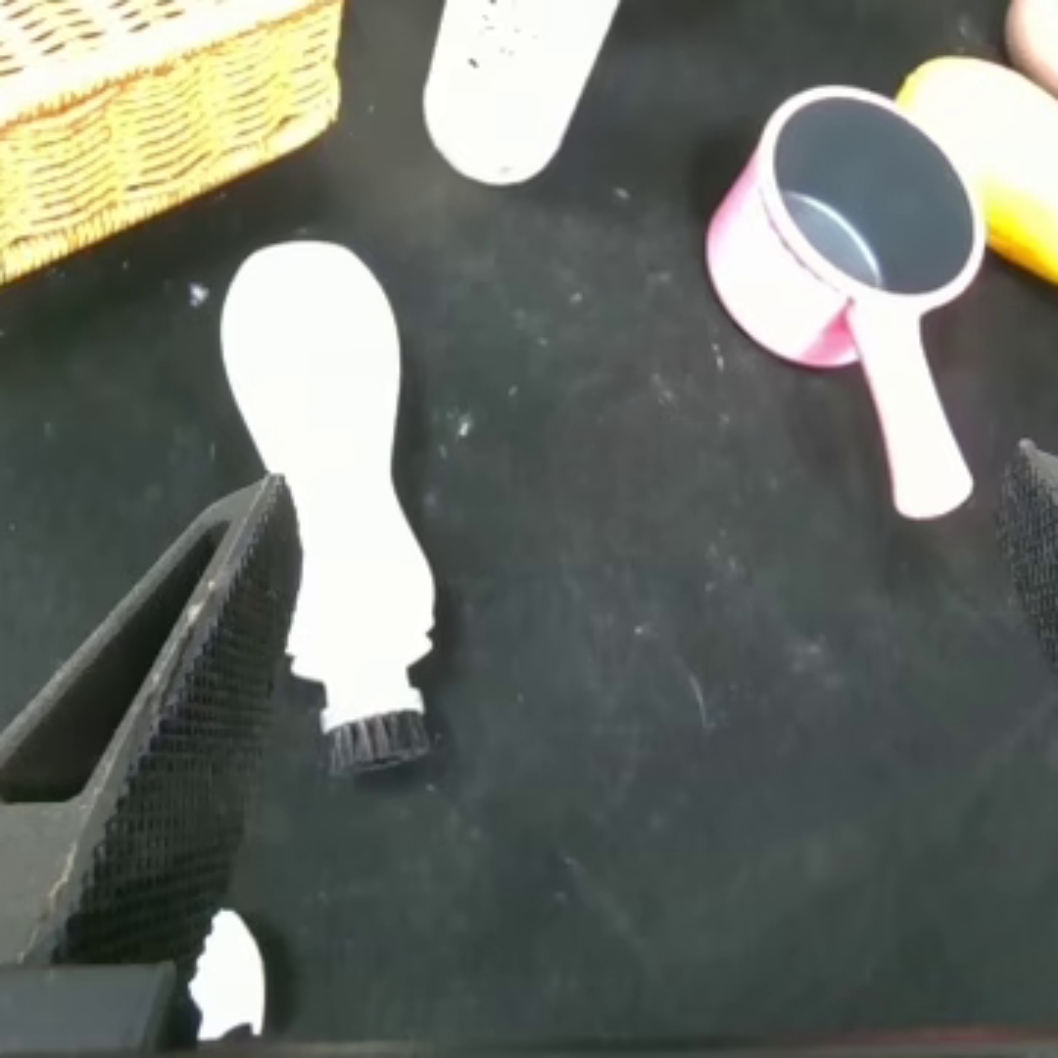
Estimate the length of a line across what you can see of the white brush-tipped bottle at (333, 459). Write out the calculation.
Real size ~ 14.6 cm
Edge pixels: (291, 246), (394, 762)
Size in pixels = sqrt((394 - 291)**2 + (762 - 246)**2) = 526 px
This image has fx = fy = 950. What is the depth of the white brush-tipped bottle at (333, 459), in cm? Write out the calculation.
Depth = focal length * real size / size in pixels = 950 * 14.6 / 526 = 26.4 cm
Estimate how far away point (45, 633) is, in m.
0.25
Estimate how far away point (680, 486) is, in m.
0.32
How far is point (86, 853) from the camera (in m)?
0.07
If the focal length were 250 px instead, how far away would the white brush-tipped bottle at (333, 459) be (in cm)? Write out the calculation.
Depth = focal length * real size / size in pixels = 250 * 14.6 / 526 = 6.9 cm
